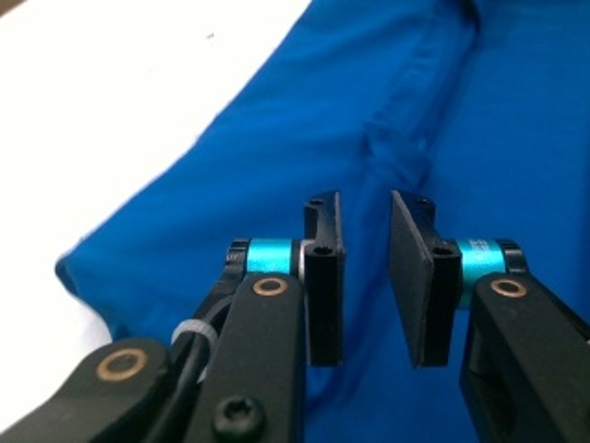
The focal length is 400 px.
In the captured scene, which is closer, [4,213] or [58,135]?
[4,213]

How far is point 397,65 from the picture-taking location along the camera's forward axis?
0.217m

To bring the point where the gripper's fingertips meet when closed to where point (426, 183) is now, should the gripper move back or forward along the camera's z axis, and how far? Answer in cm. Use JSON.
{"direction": "forward", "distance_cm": 5.6}

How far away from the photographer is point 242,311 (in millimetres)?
68

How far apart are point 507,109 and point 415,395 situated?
14.9 centimetres

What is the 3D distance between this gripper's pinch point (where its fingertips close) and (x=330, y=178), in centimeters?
7.3

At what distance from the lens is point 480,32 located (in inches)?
8.84

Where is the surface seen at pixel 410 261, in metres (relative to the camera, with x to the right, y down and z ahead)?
(0.026, 0.009, 0.087)

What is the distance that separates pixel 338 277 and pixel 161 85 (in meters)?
0.236

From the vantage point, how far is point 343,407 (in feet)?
0.348

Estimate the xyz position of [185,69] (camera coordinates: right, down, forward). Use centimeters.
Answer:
(-7.3, -10.2, 27.5)

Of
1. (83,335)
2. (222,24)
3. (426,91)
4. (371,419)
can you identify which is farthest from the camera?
(222,24)

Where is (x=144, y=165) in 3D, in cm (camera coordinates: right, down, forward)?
(-8.0, -3.0, 22.3)

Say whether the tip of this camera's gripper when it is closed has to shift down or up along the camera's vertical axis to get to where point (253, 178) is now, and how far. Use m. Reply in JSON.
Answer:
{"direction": "up", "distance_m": 0.028}

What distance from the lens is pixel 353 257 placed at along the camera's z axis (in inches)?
5.64

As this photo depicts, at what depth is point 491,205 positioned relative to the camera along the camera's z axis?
0.154m

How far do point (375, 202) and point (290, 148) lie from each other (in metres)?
0.056

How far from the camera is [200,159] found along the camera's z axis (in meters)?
0.205

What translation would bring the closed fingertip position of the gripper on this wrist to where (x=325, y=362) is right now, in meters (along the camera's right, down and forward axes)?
(-0.013, 0.022, -0.028)

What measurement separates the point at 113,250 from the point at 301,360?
13.9 cm

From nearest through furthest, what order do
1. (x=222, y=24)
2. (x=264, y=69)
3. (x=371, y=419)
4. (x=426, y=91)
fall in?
(x=371, y=419), (x=426, y=91), (x=264, y=69), (x=222, y=24)

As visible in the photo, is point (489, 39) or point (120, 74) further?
point (120, 74)

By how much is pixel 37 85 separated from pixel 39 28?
11.1cm

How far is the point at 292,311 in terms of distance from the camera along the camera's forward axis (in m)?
0.067

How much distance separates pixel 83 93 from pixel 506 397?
1.022 feet

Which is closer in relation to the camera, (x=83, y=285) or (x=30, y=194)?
(x=83, y=285)

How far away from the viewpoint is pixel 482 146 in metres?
0.175
